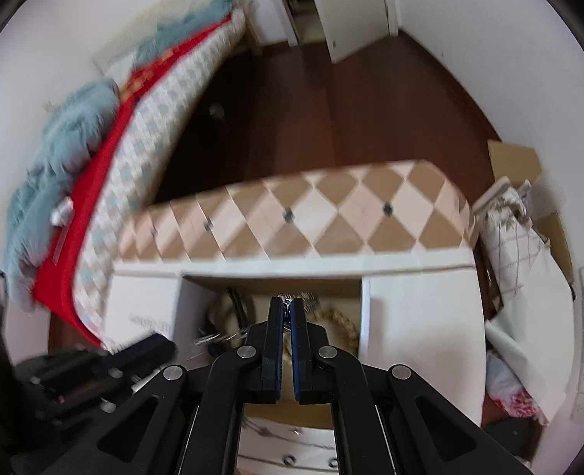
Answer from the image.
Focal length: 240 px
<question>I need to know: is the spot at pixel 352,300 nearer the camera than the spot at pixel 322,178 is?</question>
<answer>yes</answer>
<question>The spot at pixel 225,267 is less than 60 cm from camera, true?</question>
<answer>yes</answer>
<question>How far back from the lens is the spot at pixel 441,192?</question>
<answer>approximately 25.2 cm</answer>
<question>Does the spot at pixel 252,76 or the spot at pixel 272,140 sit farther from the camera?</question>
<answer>the spot at pixel 252,76</answer>
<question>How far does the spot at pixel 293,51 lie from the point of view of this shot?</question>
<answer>approximately 146.3 cm</answer>
